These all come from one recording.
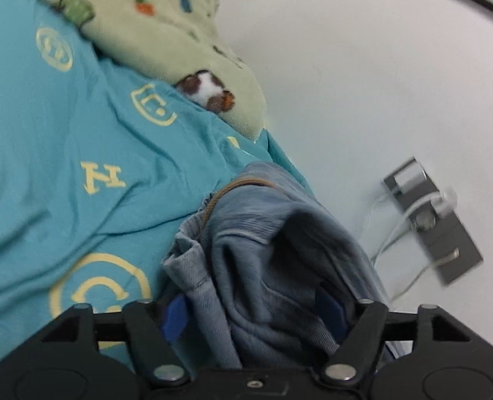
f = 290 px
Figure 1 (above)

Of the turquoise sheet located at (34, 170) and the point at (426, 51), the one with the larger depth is the point at (426, 51).
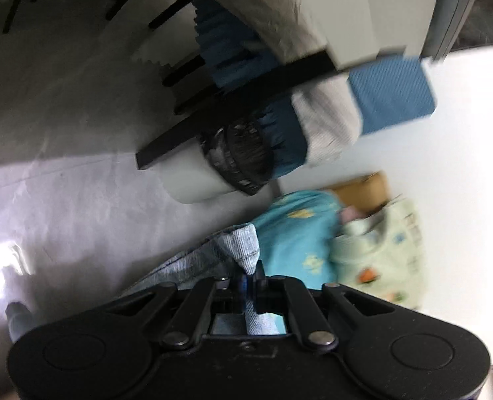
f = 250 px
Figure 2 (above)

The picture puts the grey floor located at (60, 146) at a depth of 17.5in.
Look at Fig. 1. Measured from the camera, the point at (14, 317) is 4.4in away.
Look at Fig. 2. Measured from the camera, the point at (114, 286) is 19.4in away.
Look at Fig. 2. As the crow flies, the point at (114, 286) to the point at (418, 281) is 34.4in.
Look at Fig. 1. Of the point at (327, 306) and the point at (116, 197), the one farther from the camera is the point at (116, 197).
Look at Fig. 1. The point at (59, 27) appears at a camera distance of 11.3in.
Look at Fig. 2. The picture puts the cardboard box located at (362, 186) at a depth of 34.8in.
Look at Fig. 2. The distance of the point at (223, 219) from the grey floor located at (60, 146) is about 23.5in.
